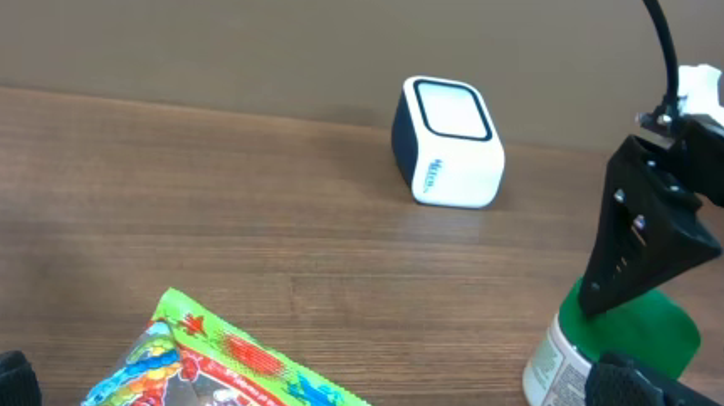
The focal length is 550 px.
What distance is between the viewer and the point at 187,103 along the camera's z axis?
0.602 m

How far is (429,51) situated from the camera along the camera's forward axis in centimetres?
63.0

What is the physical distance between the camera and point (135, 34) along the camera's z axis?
547 millimetres

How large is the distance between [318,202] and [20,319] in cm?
25.6

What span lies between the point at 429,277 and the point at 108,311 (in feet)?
0.773

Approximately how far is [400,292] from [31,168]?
319mm

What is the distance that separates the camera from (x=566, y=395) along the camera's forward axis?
1.005 feet

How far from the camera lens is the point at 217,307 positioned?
0.354 meters

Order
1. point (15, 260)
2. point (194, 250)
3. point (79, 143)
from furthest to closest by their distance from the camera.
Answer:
1. point (79, 143)
2. point (194, 250)
3. point (15, 260)

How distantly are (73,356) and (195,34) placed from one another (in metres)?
0.377

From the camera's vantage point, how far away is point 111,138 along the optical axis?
504mm

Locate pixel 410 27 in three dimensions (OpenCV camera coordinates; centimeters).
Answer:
(5.3, -19.6, 60.9)

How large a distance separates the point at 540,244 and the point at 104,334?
380 millimetres

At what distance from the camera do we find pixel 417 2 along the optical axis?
59.4 centimetres

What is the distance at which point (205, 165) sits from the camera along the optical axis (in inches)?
19.76

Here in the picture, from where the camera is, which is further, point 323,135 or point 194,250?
point 323,135

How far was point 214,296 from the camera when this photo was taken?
1.188 ft

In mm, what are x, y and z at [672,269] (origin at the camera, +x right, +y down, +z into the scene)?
(130, 28, 239)

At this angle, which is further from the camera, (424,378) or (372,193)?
(372,193)

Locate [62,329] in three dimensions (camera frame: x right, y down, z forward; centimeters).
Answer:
(-17.6, 7.4, 30.7)

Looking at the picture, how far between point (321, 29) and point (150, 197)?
0.889 ft

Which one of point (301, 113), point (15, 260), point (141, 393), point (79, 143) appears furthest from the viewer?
point (301, 113)

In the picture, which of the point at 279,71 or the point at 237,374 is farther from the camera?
the point at 279,71
